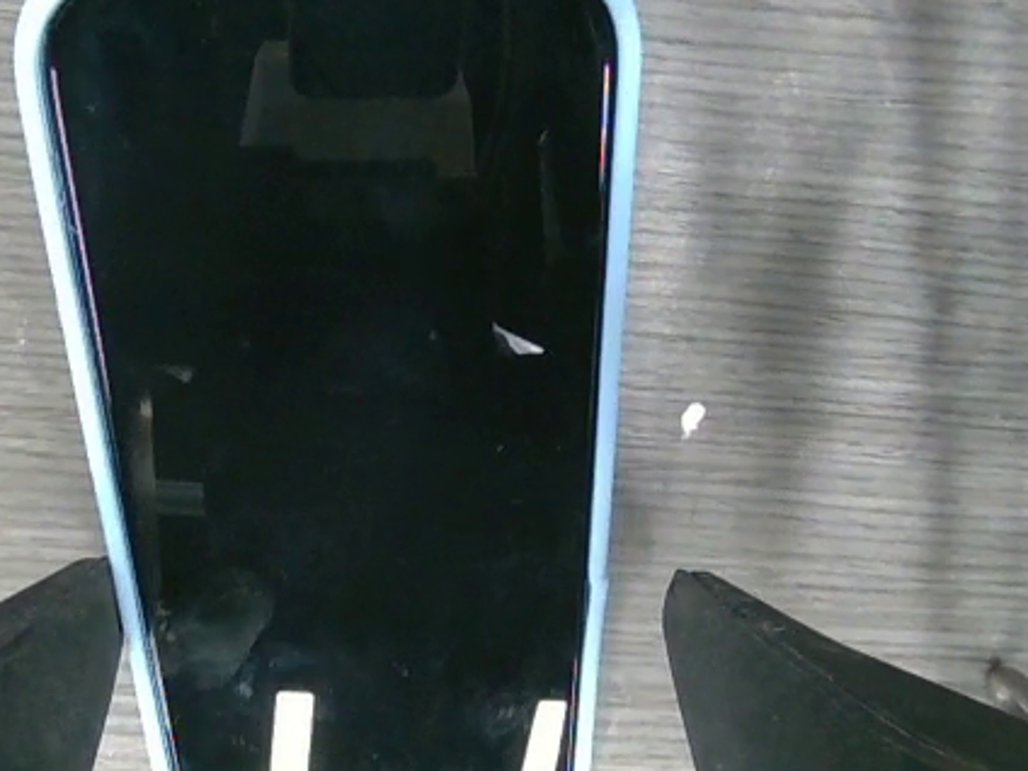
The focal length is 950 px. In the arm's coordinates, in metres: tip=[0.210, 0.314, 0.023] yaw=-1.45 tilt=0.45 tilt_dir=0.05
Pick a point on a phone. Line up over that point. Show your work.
Phone: at (333, 156)
Where the gripper would land: (390, 588)
Error right in the image ≈ -0.007 m
Error up in the image ≈ 0.065 m
Image right, in the arm's axes = (cos(yaw), sin(yaw)) = (cos(-1.45), sin(-1.45)) = (0.121, -0.993)
Image up, in the arm's axes = (-sin(yaw), cos(yaw)) = (0.993, 0.121)
Move = error right * image right + error up * image up = -0.007 * (0.121, -0.993) + 0.065 * (0.993, 0.121) = (0.064, 0.015) m
Target = tip + move = (0.210, 0.314) + (0.064, 0.015) = (0.274, 0.329) m
Length of the move = sqrt(0.064^2 + 0.015^2) = 0.066 m
Lined up before the move (within 0.02 m)? 0.066 >= 0.02, so no
